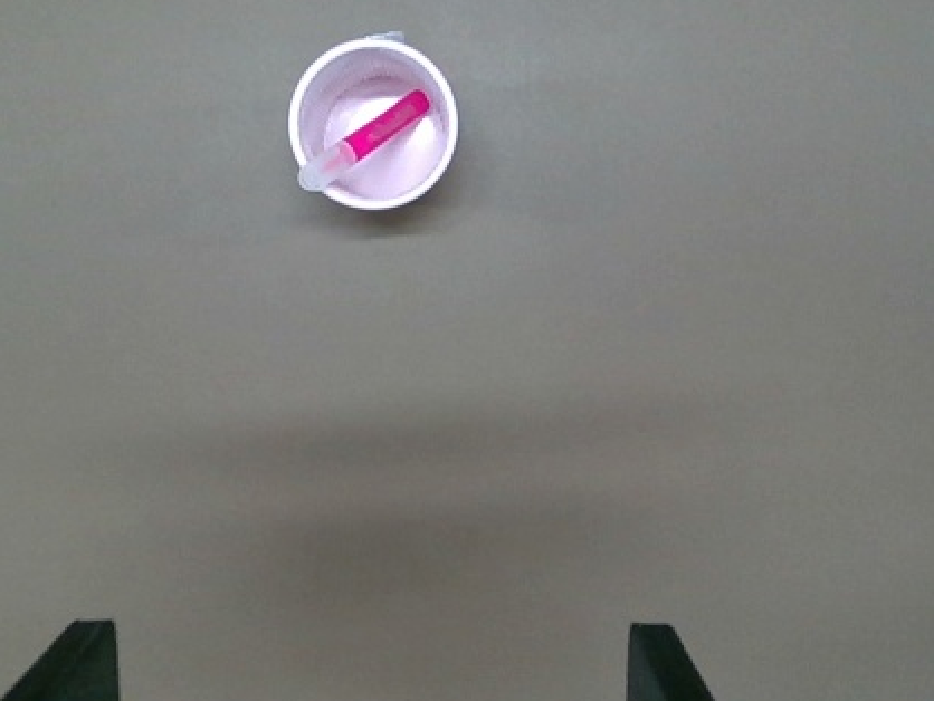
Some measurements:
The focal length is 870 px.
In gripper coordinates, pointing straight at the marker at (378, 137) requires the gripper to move up.
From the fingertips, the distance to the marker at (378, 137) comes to 36.2 cm.
